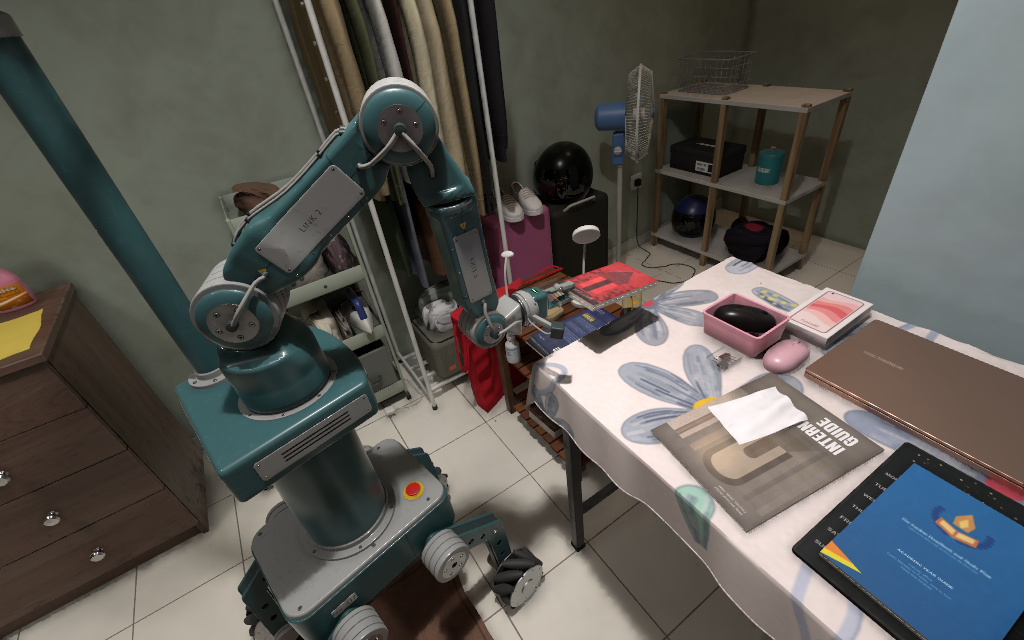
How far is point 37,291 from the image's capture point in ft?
4.43

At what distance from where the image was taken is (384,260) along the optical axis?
1914 mm

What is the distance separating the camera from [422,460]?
4.334 ft

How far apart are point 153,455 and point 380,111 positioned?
4.692ft

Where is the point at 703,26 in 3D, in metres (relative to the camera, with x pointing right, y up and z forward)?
(0.980, 1.502, 2.312)

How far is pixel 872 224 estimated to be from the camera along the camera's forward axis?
2.37 metres

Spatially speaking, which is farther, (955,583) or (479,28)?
(479,28)

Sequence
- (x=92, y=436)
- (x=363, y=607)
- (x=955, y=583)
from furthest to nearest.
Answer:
(x=92, y=436) > (x=363, y=607) > (x=955, y=583)

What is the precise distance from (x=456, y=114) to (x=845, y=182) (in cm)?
218.7

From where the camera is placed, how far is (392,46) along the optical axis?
1148mm

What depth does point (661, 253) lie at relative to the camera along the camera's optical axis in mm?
2685

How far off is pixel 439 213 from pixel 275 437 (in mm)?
425

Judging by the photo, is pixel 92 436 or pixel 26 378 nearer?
pixel 26 378

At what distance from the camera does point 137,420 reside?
1397mm

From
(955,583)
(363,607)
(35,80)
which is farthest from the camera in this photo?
(363,607)

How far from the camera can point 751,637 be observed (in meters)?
1.11

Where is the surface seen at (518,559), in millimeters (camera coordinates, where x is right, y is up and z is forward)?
(17, -633, 1195)

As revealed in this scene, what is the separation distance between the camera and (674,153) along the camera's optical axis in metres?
2.44

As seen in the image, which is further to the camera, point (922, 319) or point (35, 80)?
point (922, 319)

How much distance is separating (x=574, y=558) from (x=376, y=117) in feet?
4.12

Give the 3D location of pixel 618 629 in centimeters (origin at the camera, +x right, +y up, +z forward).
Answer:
(27.2, -79.1, 115.4)

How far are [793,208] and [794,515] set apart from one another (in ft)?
8.54

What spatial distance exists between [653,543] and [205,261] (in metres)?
1.71
